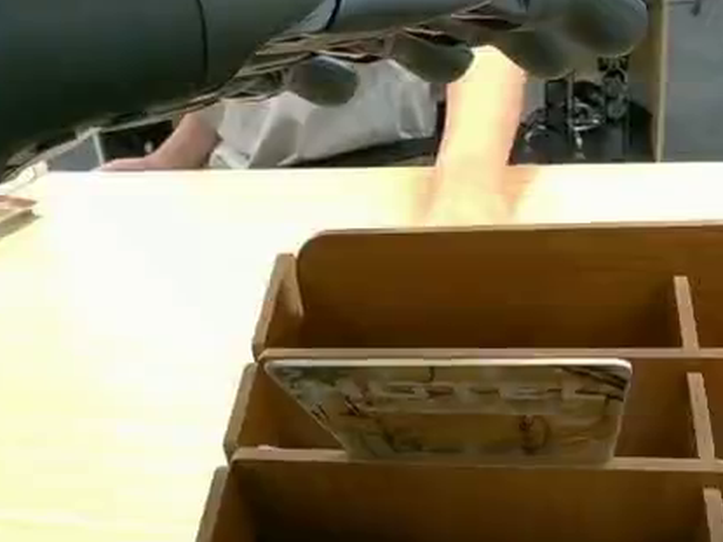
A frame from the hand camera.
**how far behind the spot at column 316, row 220, depth-wise, is the spot at column 554, row 122?**
Approx. 5.8 ft

**distance the spot at column 650, row 147 and the spot at column 316, row 220**
Approx. 6.8 ft

**Guess how far the spot at column 150, row 528 is from the lens.**
Approx. 1.0 ft

**What's the z-distance of the spot at column 650, row 147 from the camera?**
Approx. 7.8 ft

